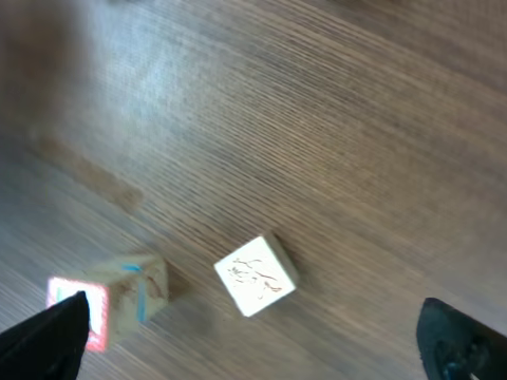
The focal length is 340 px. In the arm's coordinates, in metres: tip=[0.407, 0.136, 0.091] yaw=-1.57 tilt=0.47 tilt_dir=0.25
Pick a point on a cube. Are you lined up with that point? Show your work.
Cube: pixel (258, 273)
Where the gripper would land: (272, 265)
Gap right in the image ≈ -0.007 m
Gap up in the image ≈ -0.005 m
Image right, in the arm's axes = (cos(yaw), sin(yaw)) = (cos(-1.57), sin(-1.57)) = (0.001, -1.000)
Image up, in the arm's axes = (-sin(yaw), cos(yaw)) = (1.000, 0.001)
Move = gap right · image right + gap up · image up = -0.007 · (0.001, -1.000) + (-0.005) · (1.000, 0.001) = (-0.005, 0.007) m
New position = tip + move = (0.407, 0.136) + (-0.005, 0.007) = (0.402, 0.143) m
Length of the move = √((-0.005)² + 0.007²) = 0.009 m
Lined up (within 0.02 m)? 0.009 < 0.02, so yes
